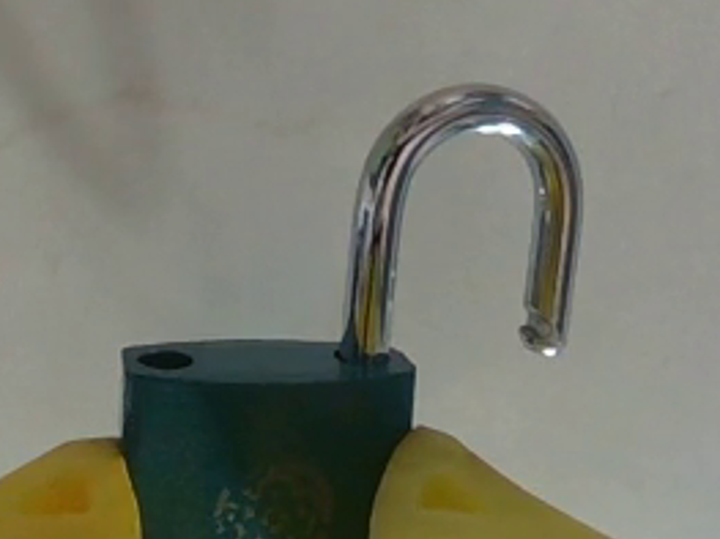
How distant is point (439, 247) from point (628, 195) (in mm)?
19

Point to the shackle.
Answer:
[469,105]

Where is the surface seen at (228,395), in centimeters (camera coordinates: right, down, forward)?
(-1.0, 1.0, 8.6)

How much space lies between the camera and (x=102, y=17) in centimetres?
10.1

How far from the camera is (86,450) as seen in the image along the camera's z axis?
90mm

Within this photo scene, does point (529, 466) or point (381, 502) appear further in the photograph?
point (529, 466)

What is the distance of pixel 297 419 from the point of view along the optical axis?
0.087 m

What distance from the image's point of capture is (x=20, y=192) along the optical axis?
10.7 centimetres

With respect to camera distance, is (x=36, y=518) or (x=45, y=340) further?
(x=45, y=340)

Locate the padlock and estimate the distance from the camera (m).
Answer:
[272, 488], 0.089 m

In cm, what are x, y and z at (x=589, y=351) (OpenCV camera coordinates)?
(2.3, 0.8, 11.7)

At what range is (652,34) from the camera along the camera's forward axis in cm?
10.5

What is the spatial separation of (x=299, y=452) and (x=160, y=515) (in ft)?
0.041

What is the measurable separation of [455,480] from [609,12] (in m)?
0.047

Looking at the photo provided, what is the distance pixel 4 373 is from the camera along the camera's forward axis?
11.4 centimetres

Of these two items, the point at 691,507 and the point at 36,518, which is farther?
the point at 691,507

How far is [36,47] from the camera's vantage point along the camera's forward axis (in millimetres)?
102

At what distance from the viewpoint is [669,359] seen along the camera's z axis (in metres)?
0.117

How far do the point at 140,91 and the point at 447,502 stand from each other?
4.9 centimetres
